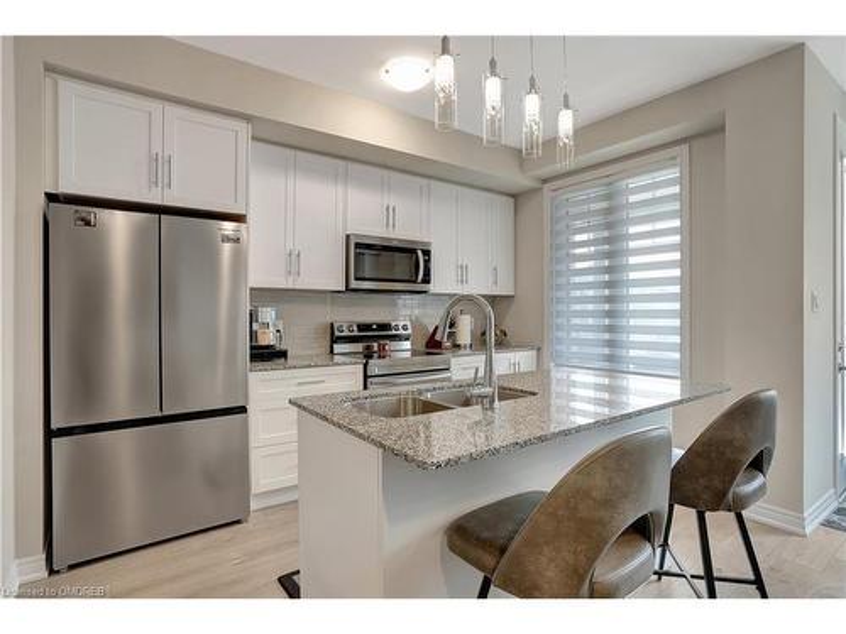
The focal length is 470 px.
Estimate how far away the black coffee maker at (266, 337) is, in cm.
312.1
